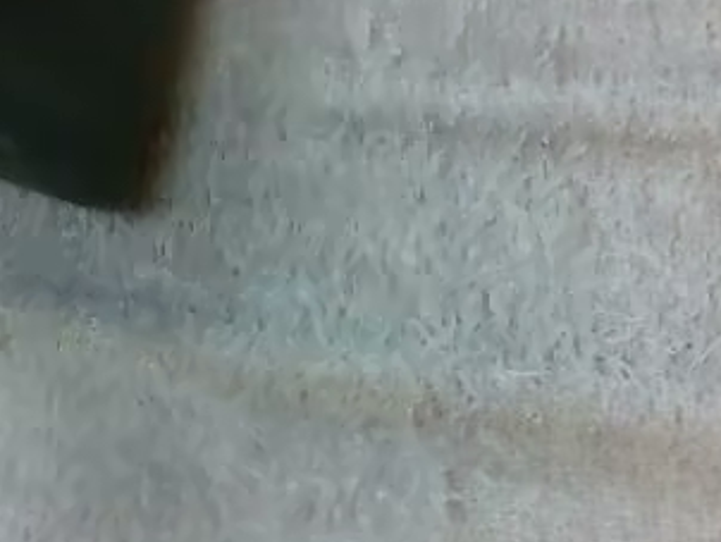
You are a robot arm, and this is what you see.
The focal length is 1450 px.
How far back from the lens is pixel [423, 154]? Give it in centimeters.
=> 29.8 cm.
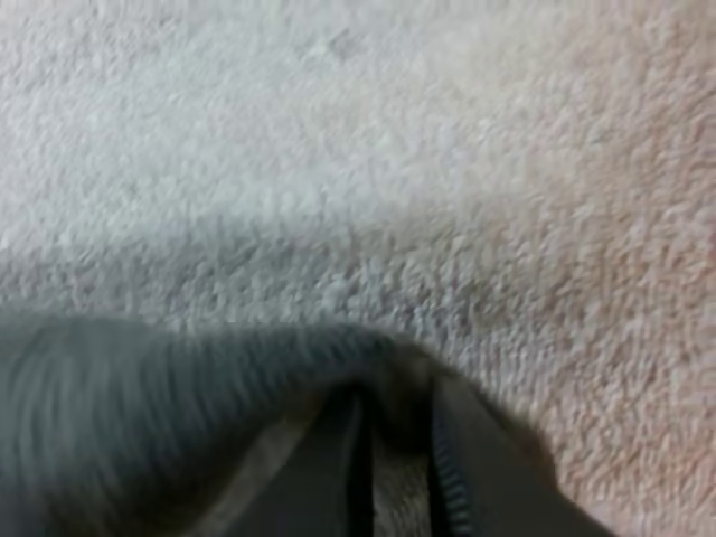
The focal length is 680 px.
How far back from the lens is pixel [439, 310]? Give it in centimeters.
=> 18.3 cm.
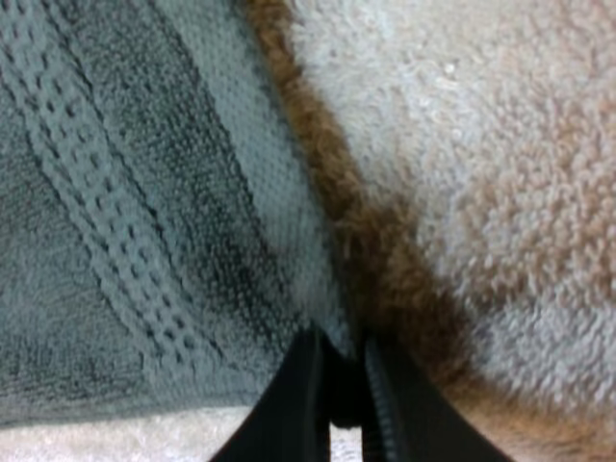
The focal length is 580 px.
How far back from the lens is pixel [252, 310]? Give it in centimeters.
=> 12.9 cm.
